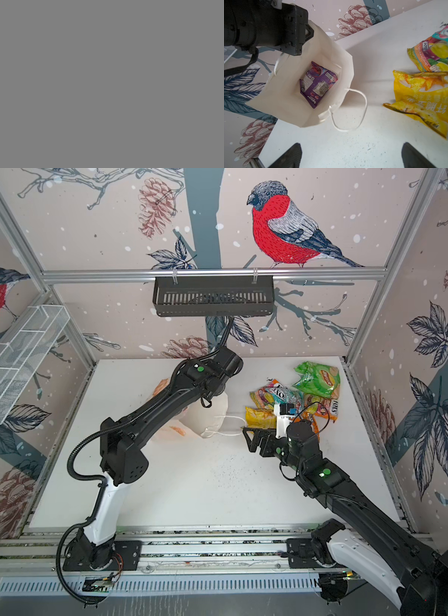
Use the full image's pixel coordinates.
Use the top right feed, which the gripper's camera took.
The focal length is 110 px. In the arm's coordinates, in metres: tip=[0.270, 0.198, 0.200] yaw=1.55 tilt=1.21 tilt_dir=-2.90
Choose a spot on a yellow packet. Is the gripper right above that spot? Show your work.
Yellow packet: at (424, 95)
Where the gripper would land: (401, 162)
Gap right in the picture ≈ 0.084 m
Gap up in the picture ≈ 0.097 m
Picture right, in the arm's axes = (cos(yaw), sin(yaw)) = (cos(1.55), sin(1.55)) = (0.021, 1.000)
Picture up, in the arm's axes = (-sin(yaw), cos(yaw)) = (-1.000, 0.021)
Move = gap right × picture right + gap up × picture up = 0.084 × (0.021, 1.000) + 0.097 × (-1.000, 0.021) = (-0.095, 0.086) m
Goal = tip + move = (0.270, 0.198) + (-0.095, 0.086) = (0.175, 0.284) m
Length of the move = √((-0.095)² + 0.086²) = 0.128 m
Lined up (within 0.02 m)? 0.128 ≥ 0.02, so no
